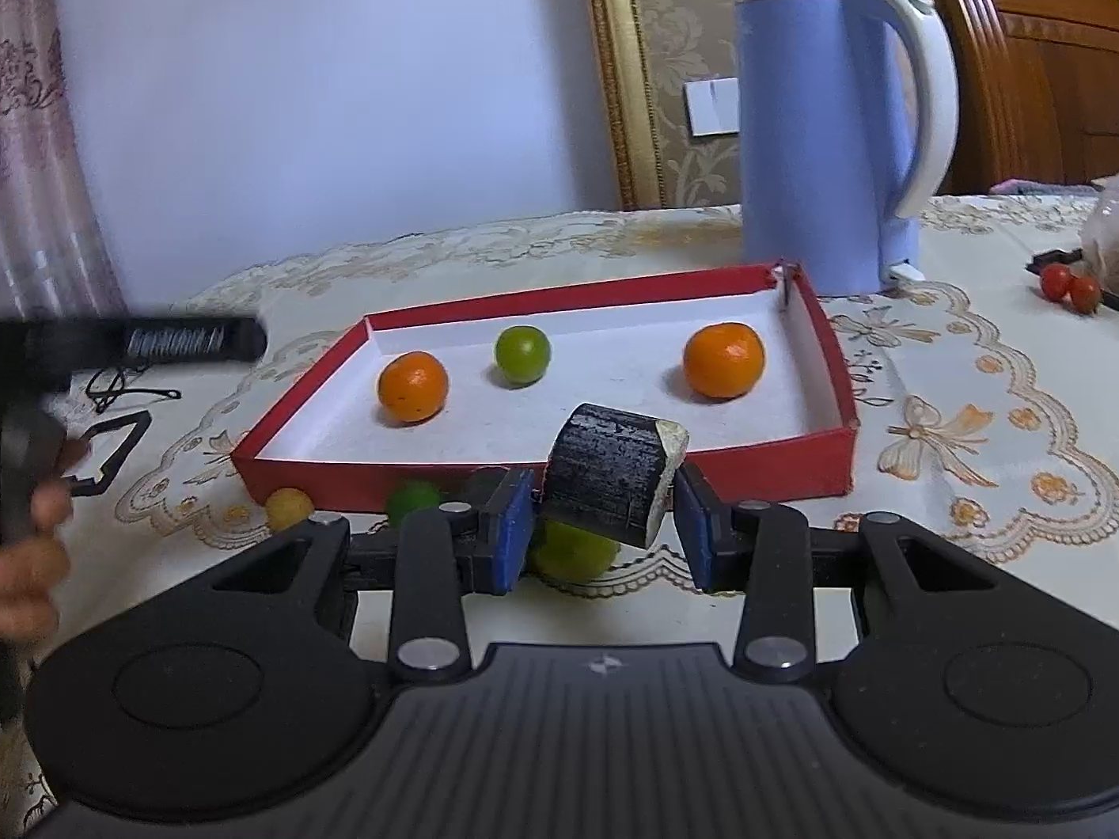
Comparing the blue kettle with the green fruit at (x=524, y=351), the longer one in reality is the blue kettle.
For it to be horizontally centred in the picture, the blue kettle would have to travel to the left.
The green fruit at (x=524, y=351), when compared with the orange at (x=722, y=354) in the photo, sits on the left.
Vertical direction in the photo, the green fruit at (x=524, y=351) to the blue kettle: up.
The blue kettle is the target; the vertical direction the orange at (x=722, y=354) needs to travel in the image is up.
